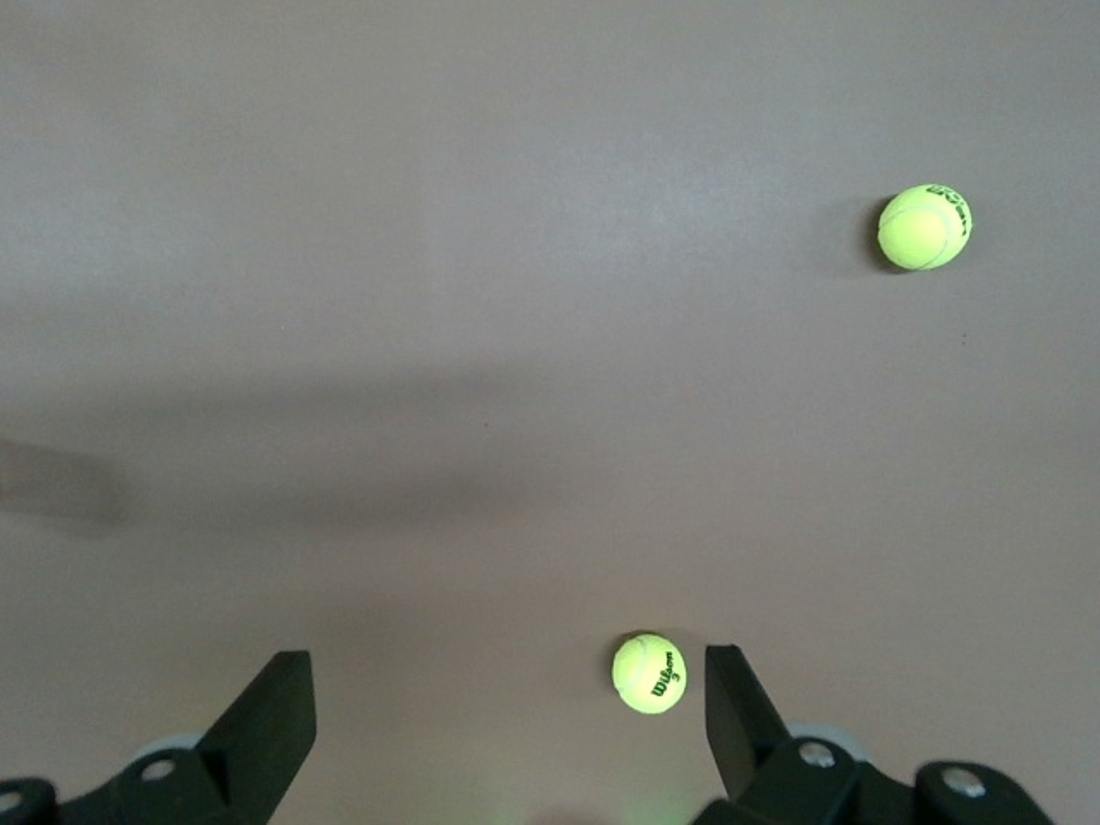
In reality, the ball is 0.069m wide.
Measured from the camera, the ball is 0.593m away.
